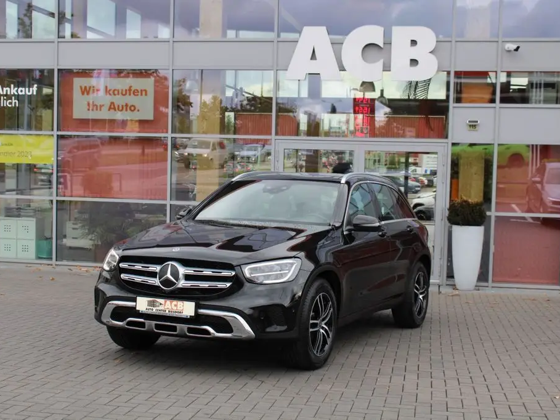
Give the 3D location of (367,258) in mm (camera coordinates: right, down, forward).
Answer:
(872, 488, 7683)

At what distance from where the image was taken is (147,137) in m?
13.4

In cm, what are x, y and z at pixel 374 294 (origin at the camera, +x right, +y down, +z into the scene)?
(96, 86, 786)

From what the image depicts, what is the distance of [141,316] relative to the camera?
6373 millimetres

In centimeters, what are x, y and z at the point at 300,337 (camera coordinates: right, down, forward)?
(17, 105, 633)

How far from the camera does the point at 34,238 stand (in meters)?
13.8

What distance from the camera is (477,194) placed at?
41.2 ft

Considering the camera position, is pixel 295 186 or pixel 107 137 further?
pixel 107 137

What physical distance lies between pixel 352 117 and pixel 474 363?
6.27 metres

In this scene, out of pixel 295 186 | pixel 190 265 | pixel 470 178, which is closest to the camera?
pixel 190 265

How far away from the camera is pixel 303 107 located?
1291cm

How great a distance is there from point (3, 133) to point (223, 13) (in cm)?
450

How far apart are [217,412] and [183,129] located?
27.6ft

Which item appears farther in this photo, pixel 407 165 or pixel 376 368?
pixel 407 165

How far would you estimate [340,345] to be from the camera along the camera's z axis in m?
7.94

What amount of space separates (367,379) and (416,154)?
264 inches

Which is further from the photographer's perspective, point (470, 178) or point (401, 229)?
point (470, 178)

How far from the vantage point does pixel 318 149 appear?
1291 centimetres

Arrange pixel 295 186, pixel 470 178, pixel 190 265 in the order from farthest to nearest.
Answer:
pixel 470 178
pixel 295 186
pixel 190 265

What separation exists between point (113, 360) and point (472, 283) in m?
7.00

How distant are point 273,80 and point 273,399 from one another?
8.01 meters

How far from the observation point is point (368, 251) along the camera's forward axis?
7.72m

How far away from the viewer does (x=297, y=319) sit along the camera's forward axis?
627 centimetres
